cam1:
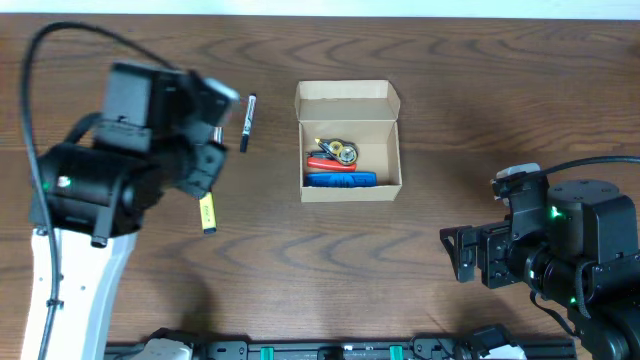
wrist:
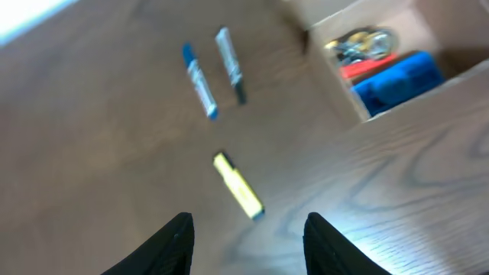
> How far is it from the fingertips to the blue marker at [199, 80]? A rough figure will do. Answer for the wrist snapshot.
about 369 mm
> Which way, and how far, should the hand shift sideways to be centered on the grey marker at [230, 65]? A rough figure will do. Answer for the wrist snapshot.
left: 28 mm
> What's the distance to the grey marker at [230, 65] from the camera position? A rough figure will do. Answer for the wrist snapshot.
about 427 mm
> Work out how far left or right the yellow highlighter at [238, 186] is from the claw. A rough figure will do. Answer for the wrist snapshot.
left: 13 mm
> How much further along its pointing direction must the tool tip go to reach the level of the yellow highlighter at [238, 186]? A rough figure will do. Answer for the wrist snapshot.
about 250 mm
